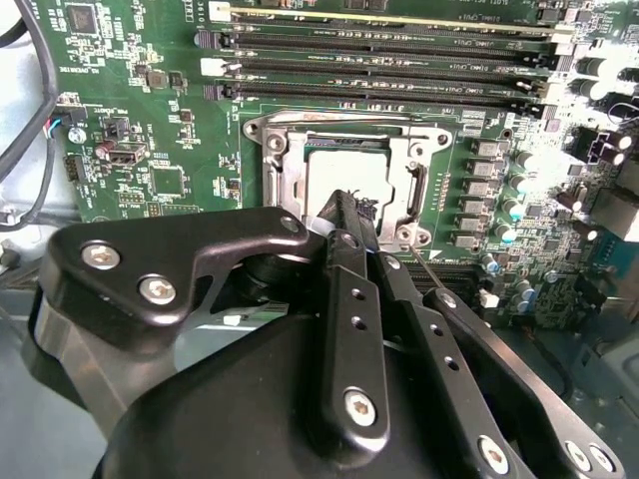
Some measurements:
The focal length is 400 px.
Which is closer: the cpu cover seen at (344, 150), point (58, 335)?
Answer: point (58, 335)
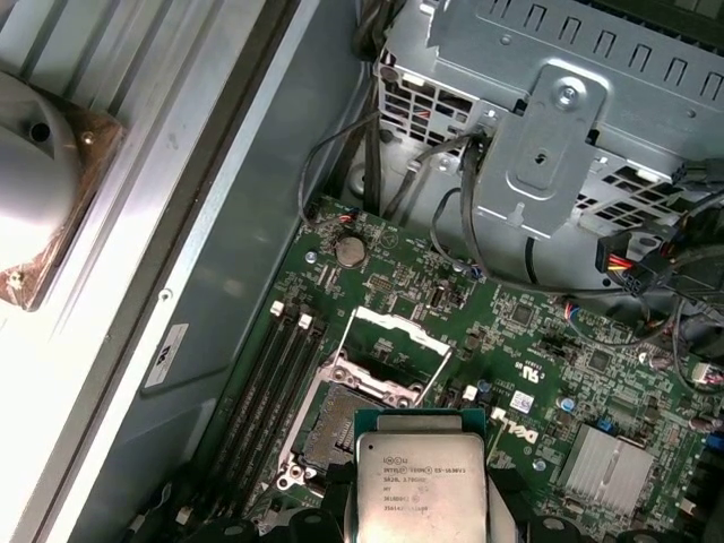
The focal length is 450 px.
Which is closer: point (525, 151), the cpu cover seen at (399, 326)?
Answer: point (525, 151)
